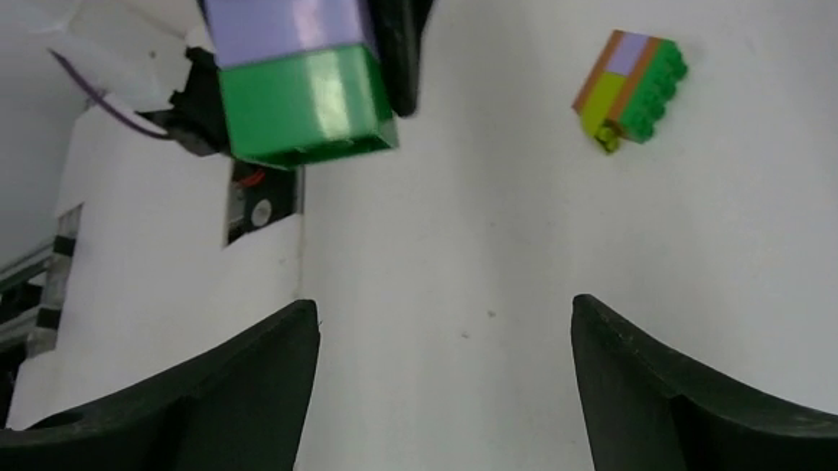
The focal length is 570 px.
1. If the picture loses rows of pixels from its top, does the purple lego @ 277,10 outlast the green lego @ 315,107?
no
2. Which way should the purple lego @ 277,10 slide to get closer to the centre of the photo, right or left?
right
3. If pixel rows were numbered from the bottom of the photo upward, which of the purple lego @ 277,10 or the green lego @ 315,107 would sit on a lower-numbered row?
the green lego
